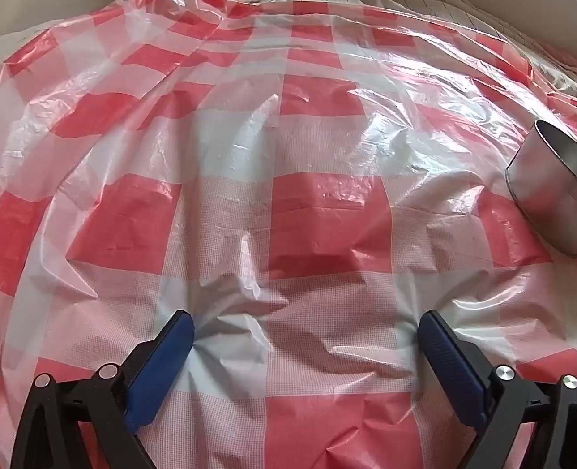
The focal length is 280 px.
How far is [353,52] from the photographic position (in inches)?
10.88

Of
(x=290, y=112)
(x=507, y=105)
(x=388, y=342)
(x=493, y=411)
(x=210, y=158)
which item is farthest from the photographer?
(x=507, y=105)

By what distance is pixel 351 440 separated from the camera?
0.068 m

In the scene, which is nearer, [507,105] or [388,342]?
[388,342]

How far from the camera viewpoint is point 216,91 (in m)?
0.181

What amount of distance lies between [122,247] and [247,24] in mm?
382

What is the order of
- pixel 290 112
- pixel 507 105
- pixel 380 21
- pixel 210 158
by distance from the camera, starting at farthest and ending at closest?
pixel 380 21
pixel 507 105
pixel 290 112
pixel 210 158

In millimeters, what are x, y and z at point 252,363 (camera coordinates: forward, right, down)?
(94, -14, 48)

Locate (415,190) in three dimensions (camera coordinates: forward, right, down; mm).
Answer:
(127, 63, -22)

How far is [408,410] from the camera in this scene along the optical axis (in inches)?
2.94

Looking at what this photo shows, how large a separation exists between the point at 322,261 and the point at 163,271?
2.78 inches

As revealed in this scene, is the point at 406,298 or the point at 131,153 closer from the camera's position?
the point at 406,298

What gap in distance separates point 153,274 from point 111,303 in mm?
25

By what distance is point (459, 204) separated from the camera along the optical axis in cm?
12.5

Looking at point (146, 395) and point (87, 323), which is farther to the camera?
point (87, 323)

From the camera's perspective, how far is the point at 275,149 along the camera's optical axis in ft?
0.479

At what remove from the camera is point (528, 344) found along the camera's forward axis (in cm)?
8.3

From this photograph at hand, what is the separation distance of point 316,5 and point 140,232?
44.4 cm

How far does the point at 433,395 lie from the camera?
0.077 m

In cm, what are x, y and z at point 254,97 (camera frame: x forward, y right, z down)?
(17.6, -2.5, -9.6)

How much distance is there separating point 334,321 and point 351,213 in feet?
0.156

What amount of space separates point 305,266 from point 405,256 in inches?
1.67

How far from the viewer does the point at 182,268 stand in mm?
115
